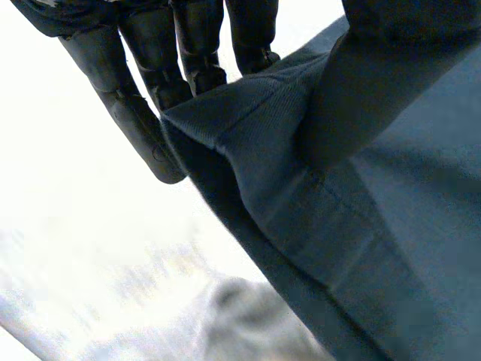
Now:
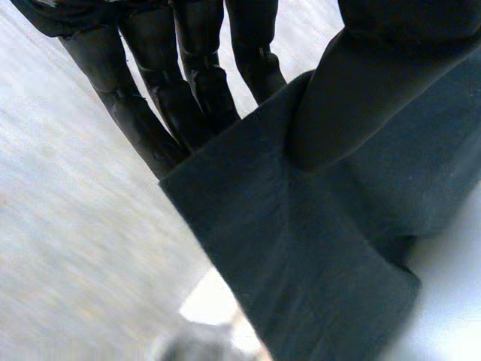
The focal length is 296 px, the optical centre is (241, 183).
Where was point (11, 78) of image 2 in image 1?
out of view
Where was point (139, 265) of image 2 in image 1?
[179, 193]
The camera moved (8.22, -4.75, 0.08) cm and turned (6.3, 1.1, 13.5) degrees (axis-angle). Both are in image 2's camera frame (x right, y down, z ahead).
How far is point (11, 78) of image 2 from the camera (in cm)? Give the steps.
In image 1: out of view, so can't triangulate
Depth by eye ~ 49.5 cm
